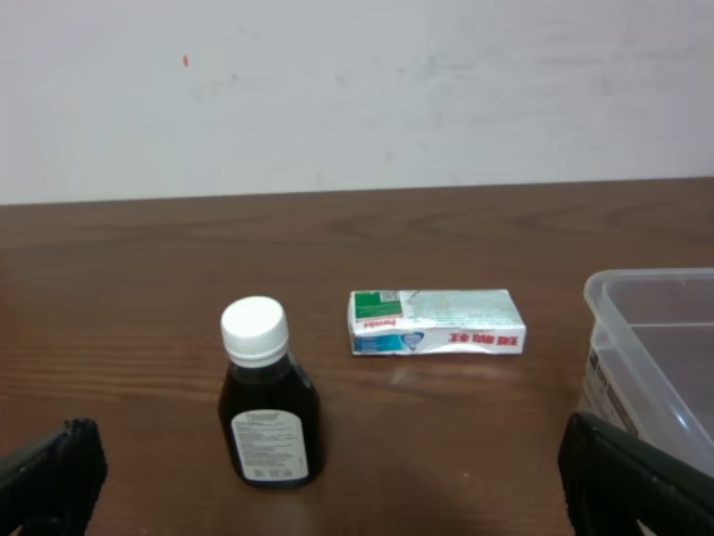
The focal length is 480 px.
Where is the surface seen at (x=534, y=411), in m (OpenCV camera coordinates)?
(0.110, 0.090, 0.309)

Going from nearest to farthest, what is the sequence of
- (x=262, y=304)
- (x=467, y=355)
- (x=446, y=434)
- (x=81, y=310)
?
(x=262, y=304)
(x=446, y=434)
(x=467, y=355)
(x=81, y=310)

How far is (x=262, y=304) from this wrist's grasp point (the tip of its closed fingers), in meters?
0.139

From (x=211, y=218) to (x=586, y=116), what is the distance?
440 millimetres

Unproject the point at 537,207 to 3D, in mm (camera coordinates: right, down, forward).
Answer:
(197, -66, 547)

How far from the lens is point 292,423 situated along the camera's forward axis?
0.782ft

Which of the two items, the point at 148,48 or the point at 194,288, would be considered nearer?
the point at 194,288

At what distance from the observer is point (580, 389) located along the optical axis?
1.061 ft

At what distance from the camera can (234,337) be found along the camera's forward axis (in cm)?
21.4

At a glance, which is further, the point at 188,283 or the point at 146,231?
the point at 146,231

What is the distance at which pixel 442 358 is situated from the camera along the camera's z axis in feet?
1.154

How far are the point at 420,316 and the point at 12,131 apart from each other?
1.824 feet

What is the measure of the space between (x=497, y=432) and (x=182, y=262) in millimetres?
333

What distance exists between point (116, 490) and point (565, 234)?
1.453 ft

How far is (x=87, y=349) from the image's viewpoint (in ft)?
1.210

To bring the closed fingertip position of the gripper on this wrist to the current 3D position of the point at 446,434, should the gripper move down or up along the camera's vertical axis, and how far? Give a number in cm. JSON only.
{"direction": "down", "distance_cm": 6.6}

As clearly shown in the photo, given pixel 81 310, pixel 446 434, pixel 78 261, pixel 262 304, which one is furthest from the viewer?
pixel 78 261

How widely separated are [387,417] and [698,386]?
0.611 feet

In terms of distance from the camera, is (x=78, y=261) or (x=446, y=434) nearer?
(x=446, y=434)

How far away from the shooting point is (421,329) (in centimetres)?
33.7

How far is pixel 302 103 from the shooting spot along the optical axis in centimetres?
54.6

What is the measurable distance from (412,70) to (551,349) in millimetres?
330

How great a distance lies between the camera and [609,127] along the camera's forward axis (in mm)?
563

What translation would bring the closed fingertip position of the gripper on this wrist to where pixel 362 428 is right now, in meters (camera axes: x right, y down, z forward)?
(0.011, 0.065, 0.205)

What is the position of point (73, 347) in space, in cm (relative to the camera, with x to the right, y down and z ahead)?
(-22.9, 6.4, 37.1)

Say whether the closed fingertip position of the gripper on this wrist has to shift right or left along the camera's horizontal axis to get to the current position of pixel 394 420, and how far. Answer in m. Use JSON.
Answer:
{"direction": "right", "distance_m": 0.031}

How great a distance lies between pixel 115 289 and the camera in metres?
0.438
